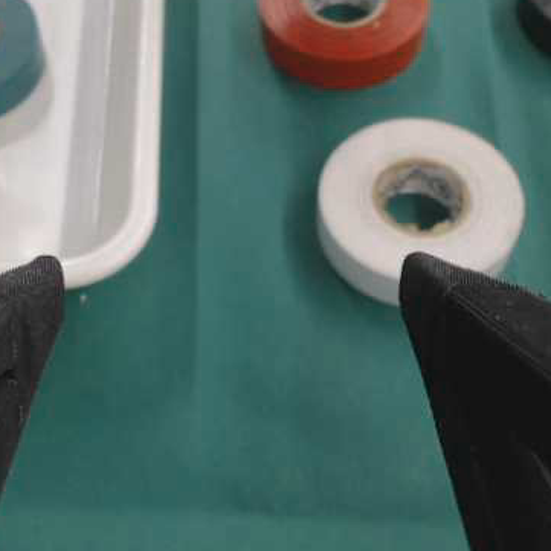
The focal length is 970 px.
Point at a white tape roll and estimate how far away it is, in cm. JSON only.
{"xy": [411, 156], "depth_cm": 37.5}
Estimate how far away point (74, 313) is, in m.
0.362
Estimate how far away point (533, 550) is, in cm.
12.2
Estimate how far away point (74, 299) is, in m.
0.365
